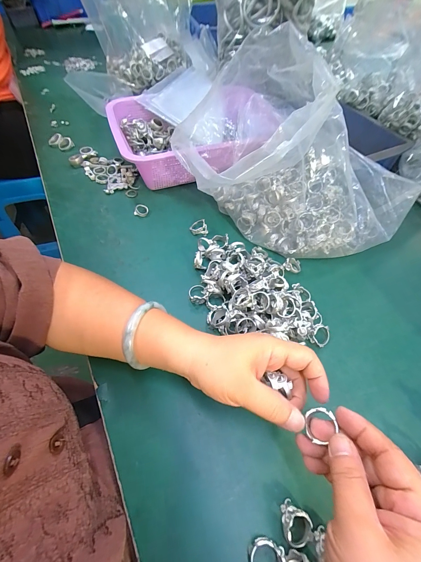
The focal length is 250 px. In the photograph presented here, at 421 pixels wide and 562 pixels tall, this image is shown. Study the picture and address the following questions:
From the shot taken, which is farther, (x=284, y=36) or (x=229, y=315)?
(x=284, y=36)

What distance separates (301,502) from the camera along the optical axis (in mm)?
225

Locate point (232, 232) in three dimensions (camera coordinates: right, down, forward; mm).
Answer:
(36, -79, 412)

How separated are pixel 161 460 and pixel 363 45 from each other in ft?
2.812

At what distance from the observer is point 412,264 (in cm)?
38.7

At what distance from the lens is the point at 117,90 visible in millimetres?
593

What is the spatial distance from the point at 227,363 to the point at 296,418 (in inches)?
2.59

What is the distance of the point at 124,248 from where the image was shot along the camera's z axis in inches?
15.08

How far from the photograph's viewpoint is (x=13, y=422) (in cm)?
16.4

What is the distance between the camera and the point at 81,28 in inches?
35.67

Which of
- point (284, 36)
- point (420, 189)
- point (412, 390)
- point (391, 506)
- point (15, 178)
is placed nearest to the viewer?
point (391, 506)

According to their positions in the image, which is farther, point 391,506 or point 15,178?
point 15,178

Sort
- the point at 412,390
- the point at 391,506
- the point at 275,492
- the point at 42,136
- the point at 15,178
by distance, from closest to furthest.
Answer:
the point at 391,506
the point at 275,492
the point at 412,390
the point at 42,136
the point at 15,178

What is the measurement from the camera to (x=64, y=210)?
42.2 cm

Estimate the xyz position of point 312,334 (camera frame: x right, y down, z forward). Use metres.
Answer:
(0.122, 0.064, 0.303)

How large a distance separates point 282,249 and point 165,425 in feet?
0.918

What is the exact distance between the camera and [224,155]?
1.335 feet

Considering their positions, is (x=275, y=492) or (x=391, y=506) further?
(x=275, y=492)

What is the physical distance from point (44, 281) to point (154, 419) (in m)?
0.175

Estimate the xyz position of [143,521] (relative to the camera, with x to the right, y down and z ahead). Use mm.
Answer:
(-58, 206, 216)

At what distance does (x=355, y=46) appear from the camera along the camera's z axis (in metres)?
0.537

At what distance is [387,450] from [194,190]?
1.416 feet

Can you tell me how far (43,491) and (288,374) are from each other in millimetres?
197
